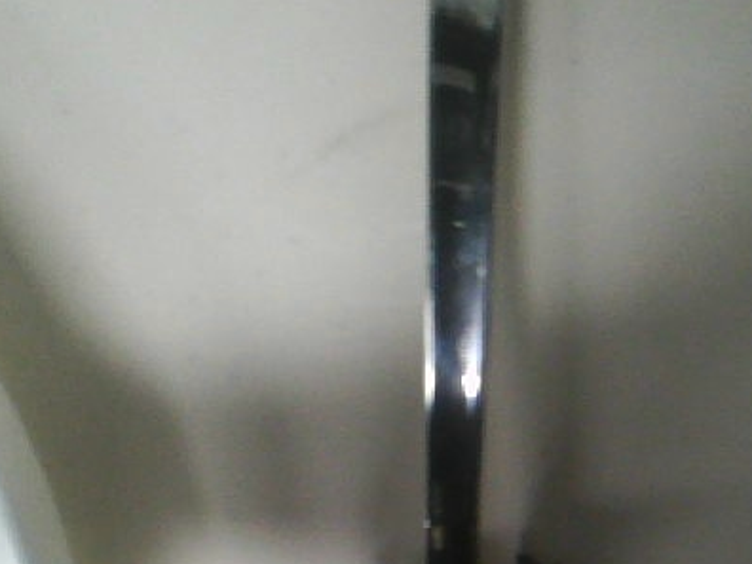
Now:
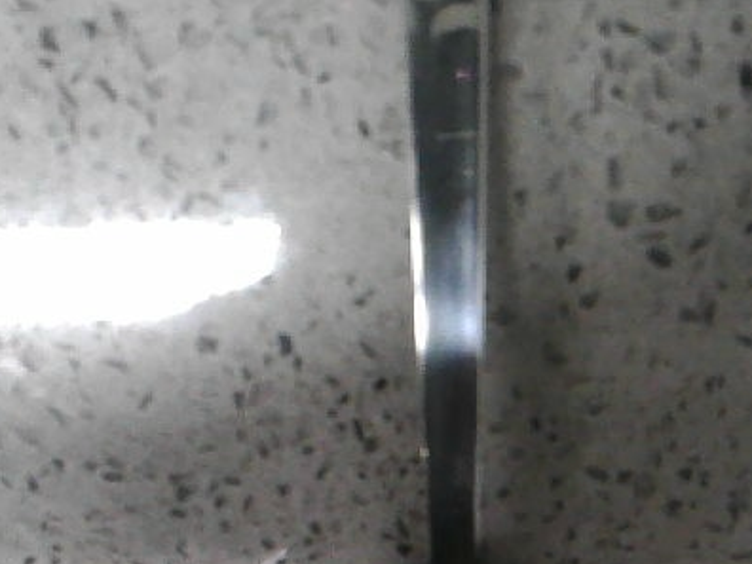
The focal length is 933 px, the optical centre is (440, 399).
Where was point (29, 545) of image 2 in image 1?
out of view
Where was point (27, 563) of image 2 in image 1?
out of view
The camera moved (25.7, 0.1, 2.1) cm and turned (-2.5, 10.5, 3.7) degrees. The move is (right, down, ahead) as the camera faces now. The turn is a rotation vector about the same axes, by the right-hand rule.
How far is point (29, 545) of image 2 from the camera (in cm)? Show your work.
Match in image 1: out of view, so can't triangulate
Depth ≈ 11.9 cm
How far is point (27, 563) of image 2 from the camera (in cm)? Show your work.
Match in image 1: out of view, so can't triangulate
Depth ≈ 12.0 cm
